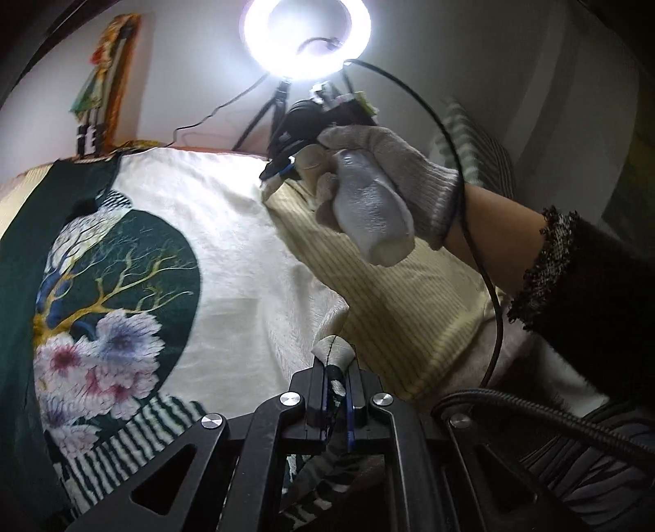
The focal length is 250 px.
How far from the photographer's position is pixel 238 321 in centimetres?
17.9

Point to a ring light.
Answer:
[306, 36]

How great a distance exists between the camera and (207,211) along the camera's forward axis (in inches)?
10.54

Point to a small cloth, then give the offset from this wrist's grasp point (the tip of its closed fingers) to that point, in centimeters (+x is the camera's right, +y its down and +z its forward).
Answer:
[228,261], offset (-9.6, -5.5, 9.0)

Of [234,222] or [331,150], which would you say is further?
[234,222]

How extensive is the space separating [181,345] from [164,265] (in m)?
0.083

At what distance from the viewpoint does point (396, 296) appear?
0.270m

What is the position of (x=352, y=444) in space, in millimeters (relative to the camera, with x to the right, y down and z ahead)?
(6, 49, 66)

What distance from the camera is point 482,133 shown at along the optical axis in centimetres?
74.9

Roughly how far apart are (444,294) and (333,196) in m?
0.217

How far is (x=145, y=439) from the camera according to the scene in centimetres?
8.6

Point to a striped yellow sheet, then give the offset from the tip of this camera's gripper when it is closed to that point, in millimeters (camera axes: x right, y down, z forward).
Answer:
(393, 310), offset (63, -7, 118)

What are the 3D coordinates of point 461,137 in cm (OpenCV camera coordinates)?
(43.8, -48.9, 65.1)

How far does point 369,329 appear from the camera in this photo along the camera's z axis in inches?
8.45

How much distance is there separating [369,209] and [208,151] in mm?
473

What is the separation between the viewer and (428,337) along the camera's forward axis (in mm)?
234

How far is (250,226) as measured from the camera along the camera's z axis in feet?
0.912

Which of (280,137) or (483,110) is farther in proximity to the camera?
(483,110)

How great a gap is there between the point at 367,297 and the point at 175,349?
178 mm

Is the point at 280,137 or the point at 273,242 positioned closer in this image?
the point at 280,137
